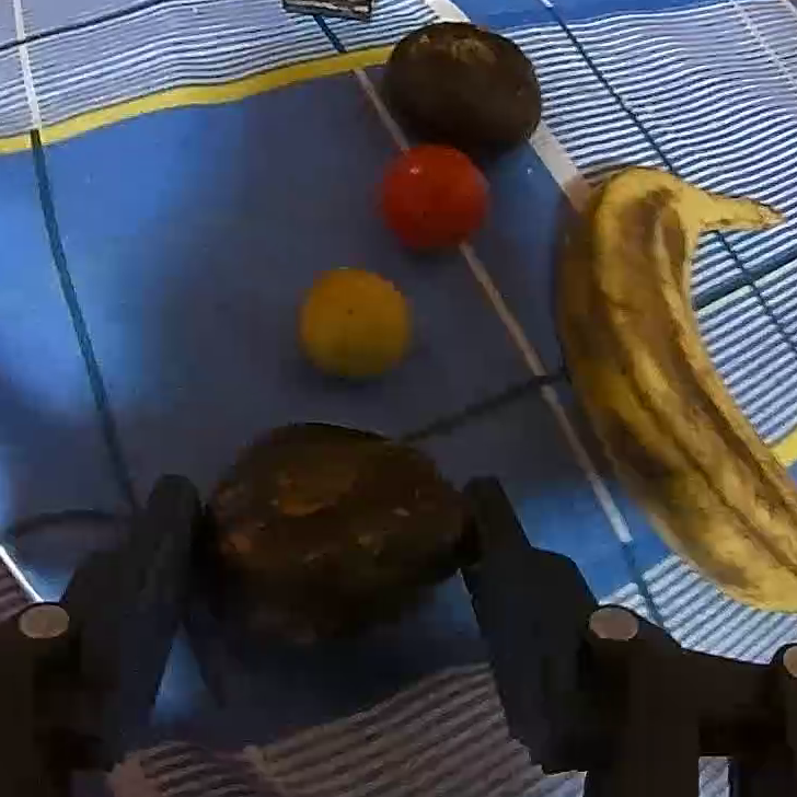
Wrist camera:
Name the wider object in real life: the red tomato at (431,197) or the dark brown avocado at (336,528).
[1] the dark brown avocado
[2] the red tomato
1

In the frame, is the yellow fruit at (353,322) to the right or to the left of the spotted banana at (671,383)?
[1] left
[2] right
1

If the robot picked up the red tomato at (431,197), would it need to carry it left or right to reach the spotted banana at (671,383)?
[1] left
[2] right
2

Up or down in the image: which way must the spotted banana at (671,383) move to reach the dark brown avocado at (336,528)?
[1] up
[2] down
2

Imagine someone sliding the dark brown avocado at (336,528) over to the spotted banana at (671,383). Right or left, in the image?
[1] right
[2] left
1

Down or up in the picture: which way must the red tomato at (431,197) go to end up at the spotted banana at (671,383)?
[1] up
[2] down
2

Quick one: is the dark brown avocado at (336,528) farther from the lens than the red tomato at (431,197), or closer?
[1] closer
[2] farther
1

